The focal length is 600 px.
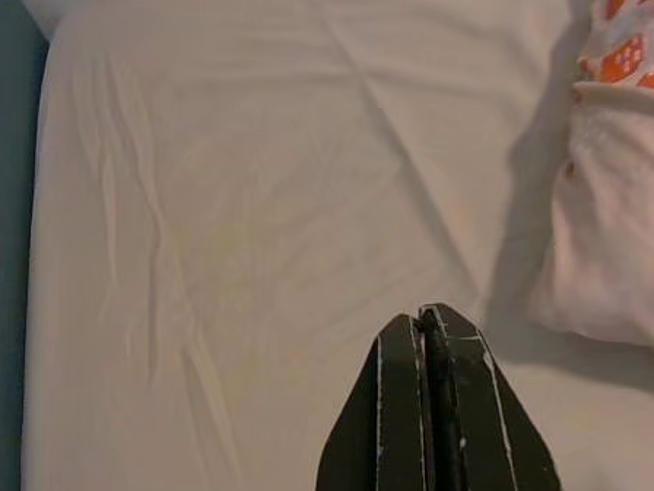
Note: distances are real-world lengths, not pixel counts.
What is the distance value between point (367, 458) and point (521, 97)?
1.810 ft

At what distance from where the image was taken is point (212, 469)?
0.449 m

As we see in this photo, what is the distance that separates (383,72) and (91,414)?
1.414ft

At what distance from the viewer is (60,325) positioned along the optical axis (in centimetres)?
55.4

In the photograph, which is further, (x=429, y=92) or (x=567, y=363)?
(x=429, y=92)

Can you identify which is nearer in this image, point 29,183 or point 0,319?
point 0,319

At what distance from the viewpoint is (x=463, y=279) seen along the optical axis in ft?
1.574

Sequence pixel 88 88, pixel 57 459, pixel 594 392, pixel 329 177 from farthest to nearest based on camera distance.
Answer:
pixel 88 88
pixel 329 177
pixel 57 459
pixel 594 392

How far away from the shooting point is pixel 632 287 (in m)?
0.342

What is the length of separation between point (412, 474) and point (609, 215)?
346 millimetres

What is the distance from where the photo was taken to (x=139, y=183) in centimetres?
63.5

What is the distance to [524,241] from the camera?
0.481 meters

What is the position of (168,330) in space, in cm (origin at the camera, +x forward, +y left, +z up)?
(52.6, 13.6, -7.4)

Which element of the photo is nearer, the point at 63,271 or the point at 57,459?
the point at 57,459

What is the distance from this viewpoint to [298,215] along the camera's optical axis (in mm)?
560

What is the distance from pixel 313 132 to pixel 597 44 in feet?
0.912

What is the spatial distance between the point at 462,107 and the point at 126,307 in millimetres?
366

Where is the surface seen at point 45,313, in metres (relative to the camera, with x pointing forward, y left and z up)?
(0.565, 0.255, -0.063)

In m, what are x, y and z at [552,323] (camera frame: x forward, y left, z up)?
(0.379, -0.149, -0.052)

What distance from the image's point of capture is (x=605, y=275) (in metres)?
0.352

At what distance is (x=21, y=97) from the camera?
0.721m

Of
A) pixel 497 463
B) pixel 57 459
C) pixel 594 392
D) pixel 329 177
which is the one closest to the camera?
pixel 497 463

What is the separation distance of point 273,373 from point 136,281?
171 mm
